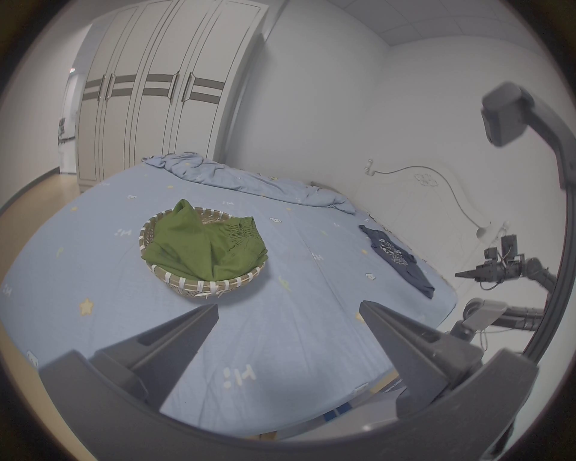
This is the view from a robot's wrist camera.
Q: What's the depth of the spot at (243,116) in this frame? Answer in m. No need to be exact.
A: ~1.4 meters
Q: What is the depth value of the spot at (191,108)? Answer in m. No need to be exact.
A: ~0.9 meters
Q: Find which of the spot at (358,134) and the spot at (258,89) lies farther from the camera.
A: the spot at (358,134)
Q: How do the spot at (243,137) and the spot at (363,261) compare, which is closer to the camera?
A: the spot at (363,261)
